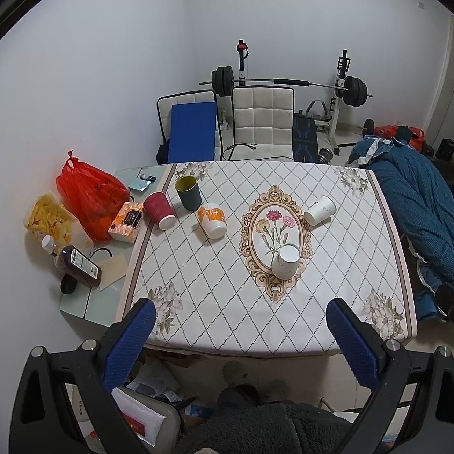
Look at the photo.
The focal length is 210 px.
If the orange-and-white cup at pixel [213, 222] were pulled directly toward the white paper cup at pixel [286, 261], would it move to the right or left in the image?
Right.
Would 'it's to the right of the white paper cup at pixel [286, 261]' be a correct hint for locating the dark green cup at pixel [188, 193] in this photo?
No.
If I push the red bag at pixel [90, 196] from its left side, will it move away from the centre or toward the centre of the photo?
Toward the centre.
